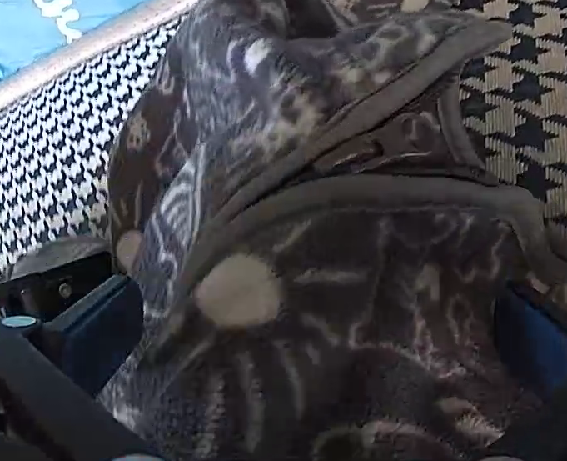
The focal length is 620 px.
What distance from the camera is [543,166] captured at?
21.5 centimetres

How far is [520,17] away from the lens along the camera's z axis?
0.828 feet

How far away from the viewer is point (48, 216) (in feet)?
1.455

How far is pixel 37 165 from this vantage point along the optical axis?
0.498 m

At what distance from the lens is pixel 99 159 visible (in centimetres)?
43.2

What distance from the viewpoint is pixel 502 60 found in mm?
249

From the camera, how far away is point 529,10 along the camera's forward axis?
0.823 feet

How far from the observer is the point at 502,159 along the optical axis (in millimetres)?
227

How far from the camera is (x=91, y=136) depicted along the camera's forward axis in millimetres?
461
